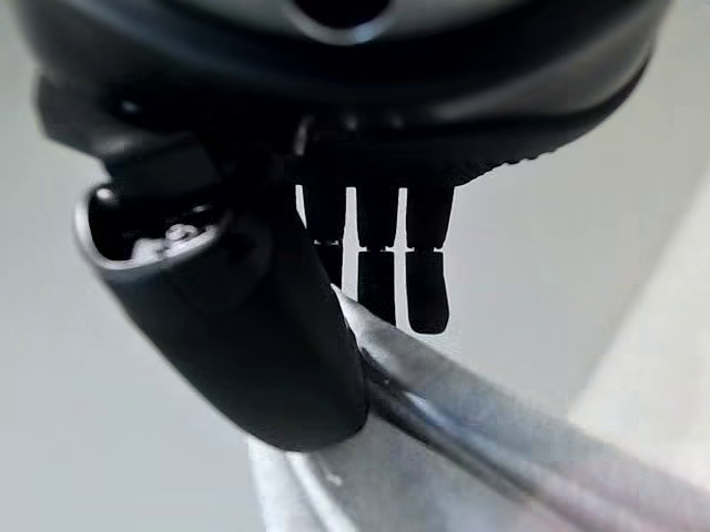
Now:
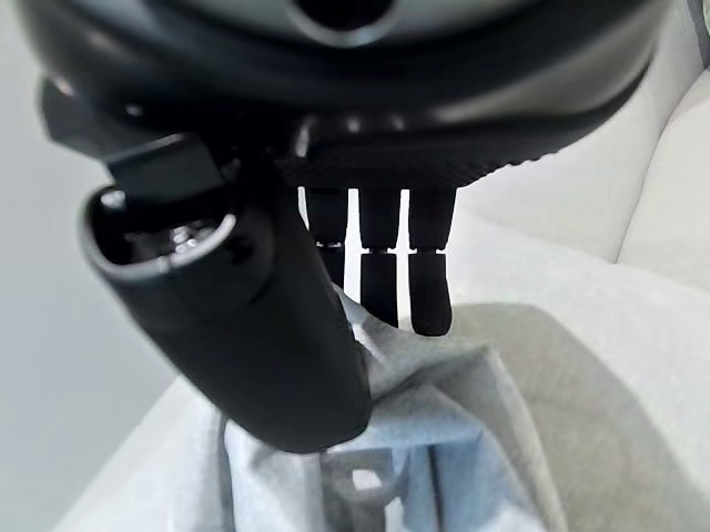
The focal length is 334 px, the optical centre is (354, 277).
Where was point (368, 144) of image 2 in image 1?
on the gripper
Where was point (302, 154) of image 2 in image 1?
on the gripper
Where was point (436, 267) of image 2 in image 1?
moved
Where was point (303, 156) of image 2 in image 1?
on the gripper
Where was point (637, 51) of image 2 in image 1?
on the gripper
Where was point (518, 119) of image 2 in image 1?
on the gripper
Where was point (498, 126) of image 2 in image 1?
on the gripper
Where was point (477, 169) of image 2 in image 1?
on the gripper
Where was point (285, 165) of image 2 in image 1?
on the gripper
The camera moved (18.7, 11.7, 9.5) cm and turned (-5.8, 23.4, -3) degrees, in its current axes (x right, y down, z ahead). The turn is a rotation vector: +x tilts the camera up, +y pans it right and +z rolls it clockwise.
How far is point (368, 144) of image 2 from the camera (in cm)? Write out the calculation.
Match in image 1: it moves with the camera, so can't triangulate
Depth by eye ≈ 6.5 cm
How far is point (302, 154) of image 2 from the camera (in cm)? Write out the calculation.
Match in image 1: it moves with the camera, so can't triangulate
Depth by eye ≈ 6.4 cm
